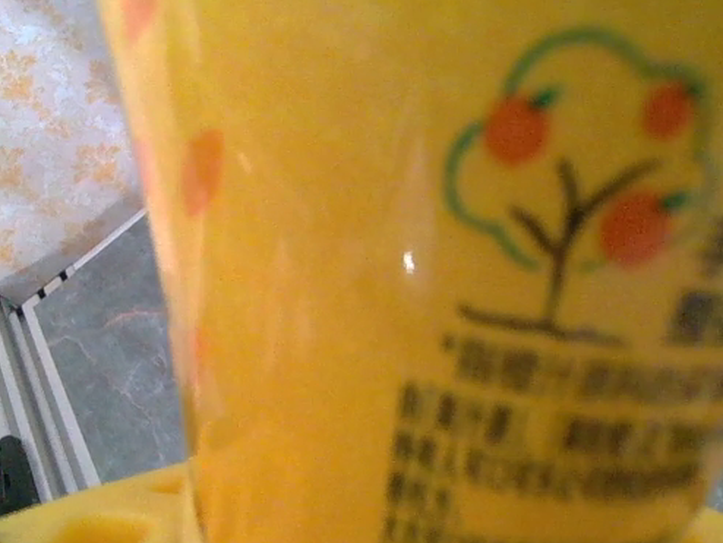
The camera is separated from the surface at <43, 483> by 46.4 centimetres.
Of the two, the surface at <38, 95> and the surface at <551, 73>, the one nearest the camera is the surface at <551, 73>.
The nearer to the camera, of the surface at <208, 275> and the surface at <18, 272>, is the surface at <208, 275>.
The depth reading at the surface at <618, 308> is 4.8 centimetres.
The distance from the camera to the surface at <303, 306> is 5.1 centimetres.
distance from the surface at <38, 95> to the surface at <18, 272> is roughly 21.0 centimetres
